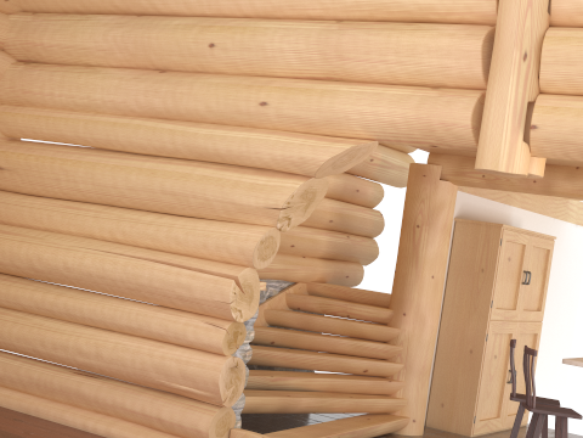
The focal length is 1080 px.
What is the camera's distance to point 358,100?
27.1 feet

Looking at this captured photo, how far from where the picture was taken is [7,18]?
10430 mm

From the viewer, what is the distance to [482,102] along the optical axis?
7.83 m

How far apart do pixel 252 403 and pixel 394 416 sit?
2.36 m

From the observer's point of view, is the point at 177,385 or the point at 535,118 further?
the point at 177,385

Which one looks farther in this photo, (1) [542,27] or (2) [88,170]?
(2) [88,170]

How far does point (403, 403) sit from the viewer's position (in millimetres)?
11395

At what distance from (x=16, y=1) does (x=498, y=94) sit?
514 cm

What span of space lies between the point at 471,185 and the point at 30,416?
5.06m

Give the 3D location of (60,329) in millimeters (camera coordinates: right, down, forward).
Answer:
(-2075, 990, 9740)

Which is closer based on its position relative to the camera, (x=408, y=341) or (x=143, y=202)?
(x=143, y=202)

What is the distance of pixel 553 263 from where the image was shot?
15.3 meters

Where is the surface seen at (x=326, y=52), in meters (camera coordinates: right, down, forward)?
(0.27, -1.30, 8.48)

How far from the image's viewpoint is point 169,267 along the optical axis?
357 inches

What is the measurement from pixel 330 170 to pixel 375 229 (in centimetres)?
470

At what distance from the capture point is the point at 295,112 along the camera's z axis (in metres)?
8.57

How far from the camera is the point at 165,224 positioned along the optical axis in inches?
367

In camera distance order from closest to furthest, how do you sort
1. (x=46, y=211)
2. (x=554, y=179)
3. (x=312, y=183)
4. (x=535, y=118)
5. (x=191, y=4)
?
(x=535, y=118) < (x=312, y=183) < (x=191, y=4) < (x=46, y=211) < (x=554, y=179)

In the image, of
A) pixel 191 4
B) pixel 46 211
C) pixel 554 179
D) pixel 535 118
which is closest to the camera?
pixel 535 118

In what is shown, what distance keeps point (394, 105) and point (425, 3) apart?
0.80 meters

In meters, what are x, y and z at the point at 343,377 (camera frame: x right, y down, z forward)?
(0.53, 1.63, 11.05)

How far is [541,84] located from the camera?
24.9ft

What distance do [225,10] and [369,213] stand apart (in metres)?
4.47
